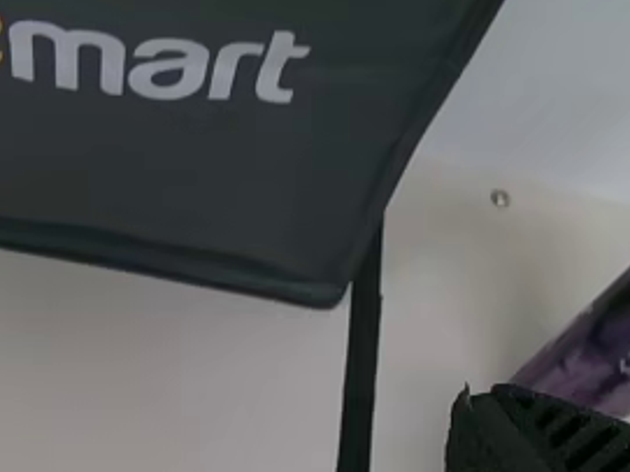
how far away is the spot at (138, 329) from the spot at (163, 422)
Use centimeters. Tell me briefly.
The real-world distance between the spot at (163, 422) and the spot at (138, 329) is approximately 5.8 cm.
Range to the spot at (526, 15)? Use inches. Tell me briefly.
The spot at (526, 15) sits 21.4 in from the camera.
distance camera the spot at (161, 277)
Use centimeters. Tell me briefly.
The range from the camera to the spot at (161, 277) is 53.1 cm.
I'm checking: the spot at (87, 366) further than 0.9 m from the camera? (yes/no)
no
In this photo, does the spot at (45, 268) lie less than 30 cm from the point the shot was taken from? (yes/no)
no
